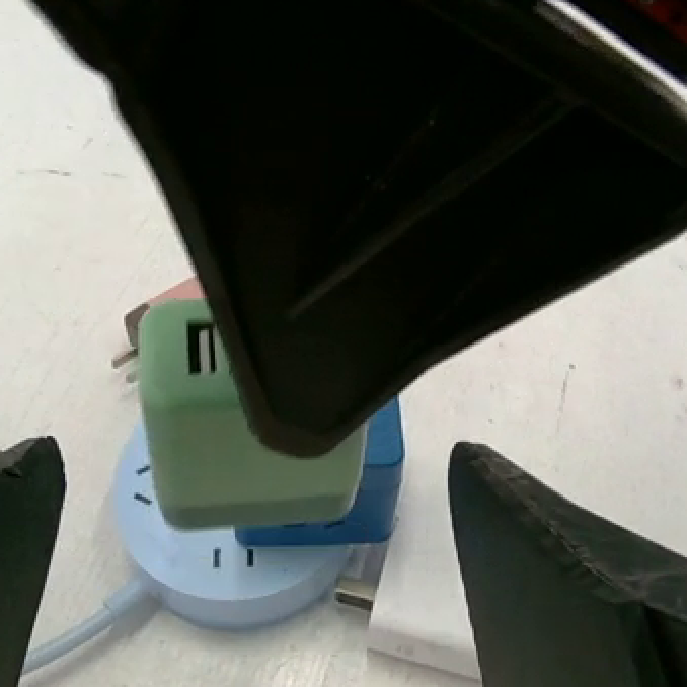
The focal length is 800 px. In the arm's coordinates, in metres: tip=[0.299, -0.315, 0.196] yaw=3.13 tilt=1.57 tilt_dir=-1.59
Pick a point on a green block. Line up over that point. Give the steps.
Green block: at (217, 479)
Going straight down, the gripper lands at: (252, 459)
Error right in the picture: about -0.005 m
Error up in the picture: about -0.006 m
Picture right, in the arm's axes = (cos(yaw), sin(yaw)) = (cos(3.13), sin(3.13)) = (-1.000, 0.012)
Picture up, in the arm's axes = (-sin(yaw), cos(yaw)) = (-0.012, -1.000)
Move = error right * picture right + error up * picture up = -0.005 * (-1.000, 0.012) + (-0.006) * (-0.012, -1.000) = (0.005, 0.006) m
Target = tip + move = (0.299, -0.315) + (0.005, 0.006) = (0.304, -0.309) m
Length of the move = sqrt(0.005^2 + 0.006^2) = 0.008 m
Already lined up (within 0.02 m)? 0.008 < 0.02, so yes
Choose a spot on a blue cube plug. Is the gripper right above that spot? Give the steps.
Blue cube plug: at (369, 519)
Going straight down, the gripper lands at: (252, 459)
Error right in the picture: about 0.029 m
Error up in the picture: about 0.058 m (as if seen from straight overhead; perspective puts the point's pixel below the landing spot)
Picture right, in the arm's axes = (cos(yaw), sin(yaw)) = (cos(3.13), sin(3.13)) = (-1.000, 0.012)
Picture up, in the arm's axes = (-sin(yaw), cos(yaw)) = (-0.012, -1.000)
Move = error right * picture right + error up * picture up = 0.029 * (-1.000, 0.012) + 0.058 * (-0.012, -1.000) = (-0.030, -0.058) m
Target = tip + move = (0.299, -0.315) + (-0.030, -0.058) = (0.269, -0.373) m
Length of the move = sqrt((-0.030)^2 + (-0.058)^2) = 0.065 m
Lined up (within 0.02 m)? 0.065 >= 0.02, so no
